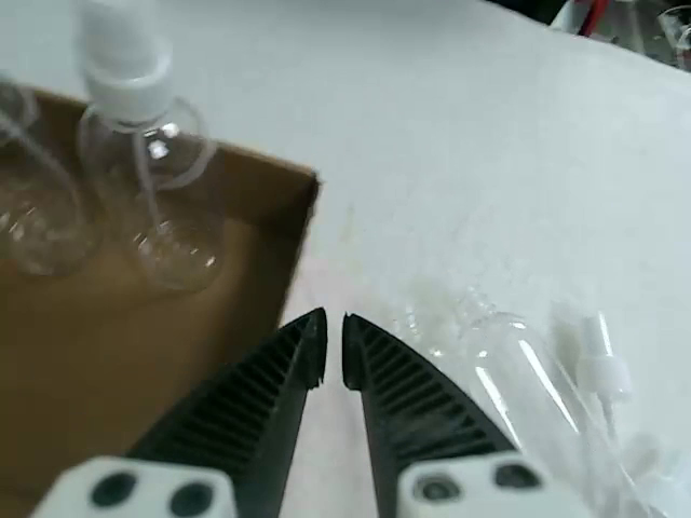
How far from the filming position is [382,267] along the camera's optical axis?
260 mm

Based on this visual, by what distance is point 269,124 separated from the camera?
294 millimetres

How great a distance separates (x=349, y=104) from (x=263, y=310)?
15.6 cm

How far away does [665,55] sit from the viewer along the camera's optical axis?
1.267m

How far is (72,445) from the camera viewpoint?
19.2 centimetres

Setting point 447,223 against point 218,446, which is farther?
point 447,223

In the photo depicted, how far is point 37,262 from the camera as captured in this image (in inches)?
8.79

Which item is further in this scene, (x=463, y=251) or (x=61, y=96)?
(x=463, y=251)

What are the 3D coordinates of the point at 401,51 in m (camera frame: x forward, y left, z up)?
(0.356, -0.034, 0.152)

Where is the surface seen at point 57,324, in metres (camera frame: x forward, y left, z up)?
(0.212, 0.129, -0.028)

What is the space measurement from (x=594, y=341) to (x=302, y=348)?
20.0cm

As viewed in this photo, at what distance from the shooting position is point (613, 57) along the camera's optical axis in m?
0.397

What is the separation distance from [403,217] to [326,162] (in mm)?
56

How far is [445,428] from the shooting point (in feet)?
0.293

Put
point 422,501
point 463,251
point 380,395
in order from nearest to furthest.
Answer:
point 422,501 < point 380,395 < point 463,251

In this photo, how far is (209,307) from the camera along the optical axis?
0.229 meters

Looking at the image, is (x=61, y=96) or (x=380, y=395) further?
(x=61, y=96)

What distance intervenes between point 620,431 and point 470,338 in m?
0.085

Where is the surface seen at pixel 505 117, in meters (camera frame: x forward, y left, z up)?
(0.342, -0.106, 0.100)

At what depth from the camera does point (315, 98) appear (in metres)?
0.313

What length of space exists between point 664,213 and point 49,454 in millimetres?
368

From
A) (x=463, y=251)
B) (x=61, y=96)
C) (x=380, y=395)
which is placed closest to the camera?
(x=380, y=395)

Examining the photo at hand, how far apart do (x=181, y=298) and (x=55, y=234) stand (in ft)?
0.223
